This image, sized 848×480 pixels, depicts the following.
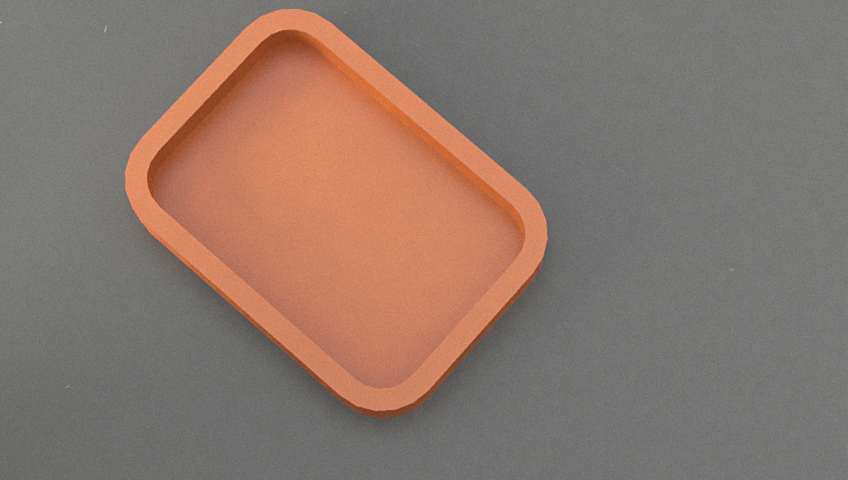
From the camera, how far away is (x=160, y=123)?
653 mm

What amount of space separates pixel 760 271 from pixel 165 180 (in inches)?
7.66

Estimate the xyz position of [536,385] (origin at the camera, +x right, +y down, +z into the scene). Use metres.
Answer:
(0.036, 0.046, 0.651)

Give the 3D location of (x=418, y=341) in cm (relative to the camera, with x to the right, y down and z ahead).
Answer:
(-0.2, 3.2, 65.1)

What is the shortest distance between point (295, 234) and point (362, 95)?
5.1cm

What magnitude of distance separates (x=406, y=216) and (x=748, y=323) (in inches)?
4.52

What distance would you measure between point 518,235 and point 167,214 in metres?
0.112

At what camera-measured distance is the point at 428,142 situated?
26.10 inches

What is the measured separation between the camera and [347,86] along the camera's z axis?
2.197ft

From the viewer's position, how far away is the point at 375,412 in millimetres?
636

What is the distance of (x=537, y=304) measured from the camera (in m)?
0.656

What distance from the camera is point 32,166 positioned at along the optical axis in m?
0.668

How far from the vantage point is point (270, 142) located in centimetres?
66.6

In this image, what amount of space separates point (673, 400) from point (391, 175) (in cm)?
11.6

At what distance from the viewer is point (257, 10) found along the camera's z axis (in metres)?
0.679

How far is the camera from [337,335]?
0.651 meters

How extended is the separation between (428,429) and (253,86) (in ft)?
0.414

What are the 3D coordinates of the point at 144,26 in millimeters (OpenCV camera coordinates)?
(-93, -71, 678)
